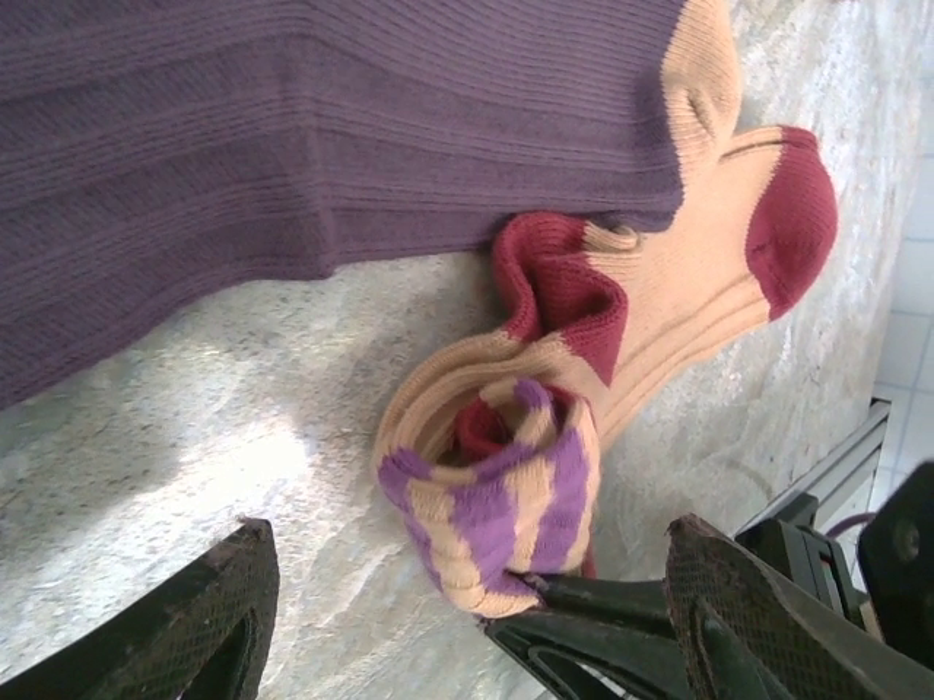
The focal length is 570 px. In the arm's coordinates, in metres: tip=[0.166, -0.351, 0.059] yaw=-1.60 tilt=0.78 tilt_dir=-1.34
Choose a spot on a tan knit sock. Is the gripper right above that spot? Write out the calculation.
Tan knit sock: pixel (686, 314)
Spot straight below the gripper: (364, 479)
Gap right in the picture ≈ 0.143 m
Gap up in the picture ≈ 0.010 m
Picture right, in the arm's axes = (cos(yaw), sin(yaw)) = (cos(-1.60), sin(-1.60)) = (-0.029, -1.000)
Picture up, in the arm's axes = (-sin(yaw), cos(yaw)) = (1.000, -0.029)
Move = gap right × picture right + gap up × picture up = 0.143 × (-0.029, -1.000) + 0.010 × (1.000, -0.029) = (0.006, -0.143) m
Goal = tip + move = (0.166, -0.351) + (0.006, -0.143) = (0.172, -0.494) m
Distance to move = √(0.006² + (-0.143)²) = 0.143 m
Lined up (within 0.02 m)? 0.143 ≥ 0.02, so no
